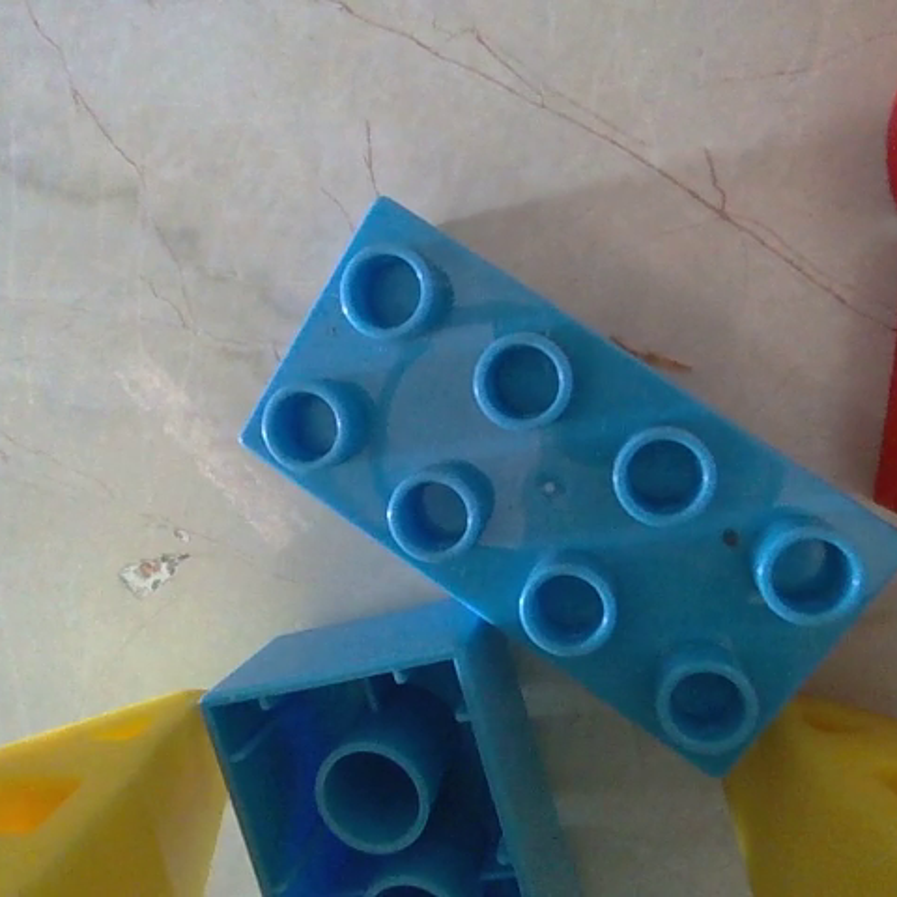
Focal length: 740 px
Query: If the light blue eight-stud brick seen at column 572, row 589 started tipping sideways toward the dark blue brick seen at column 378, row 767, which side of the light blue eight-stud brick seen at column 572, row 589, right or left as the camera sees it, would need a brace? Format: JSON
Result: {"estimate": "left"}
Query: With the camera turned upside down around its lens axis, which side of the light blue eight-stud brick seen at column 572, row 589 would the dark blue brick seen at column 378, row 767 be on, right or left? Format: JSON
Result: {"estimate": "right"}
